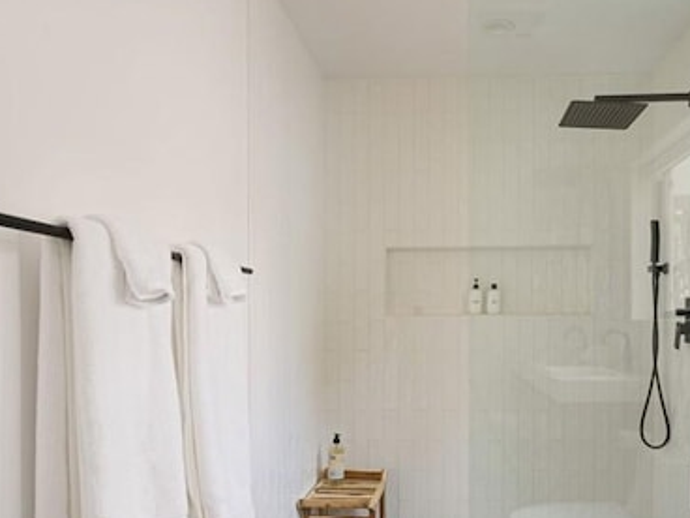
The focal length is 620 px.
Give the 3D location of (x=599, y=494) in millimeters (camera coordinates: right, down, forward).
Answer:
(867, 805, 1954)

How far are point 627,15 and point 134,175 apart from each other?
5.47ft

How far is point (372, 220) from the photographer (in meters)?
3.08

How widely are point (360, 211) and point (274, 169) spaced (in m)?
0.76

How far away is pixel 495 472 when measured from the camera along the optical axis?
2.28m

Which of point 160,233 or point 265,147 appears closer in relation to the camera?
point 160,233

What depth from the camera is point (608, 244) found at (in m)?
1.98

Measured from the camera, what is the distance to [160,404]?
1179 mm

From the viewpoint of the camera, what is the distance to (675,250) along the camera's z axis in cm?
192

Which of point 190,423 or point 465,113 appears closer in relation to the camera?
point 190,423

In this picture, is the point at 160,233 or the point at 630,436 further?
the point at 630,436

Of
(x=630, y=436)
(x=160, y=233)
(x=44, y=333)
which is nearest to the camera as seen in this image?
(x=44, y=333)

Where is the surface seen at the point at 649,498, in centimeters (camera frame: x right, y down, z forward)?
(102, 80, 190)

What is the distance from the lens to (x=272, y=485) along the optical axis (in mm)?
2254

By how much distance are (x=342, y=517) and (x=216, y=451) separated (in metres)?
1.48

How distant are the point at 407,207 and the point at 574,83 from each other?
113cm

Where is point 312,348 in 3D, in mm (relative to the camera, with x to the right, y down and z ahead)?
(-140, 413, 2866)

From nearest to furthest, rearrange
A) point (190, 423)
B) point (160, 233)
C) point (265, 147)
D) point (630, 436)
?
point (190, 423) < point (160, 233) < point (630, 436) < point (265, 147)

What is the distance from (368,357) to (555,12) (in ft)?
5.68

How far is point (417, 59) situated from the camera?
9.41ft

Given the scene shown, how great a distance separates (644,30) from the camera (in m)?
2.06

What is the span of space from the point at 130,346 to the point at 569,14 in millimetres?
1809

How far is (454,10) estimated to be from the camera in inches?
94.9
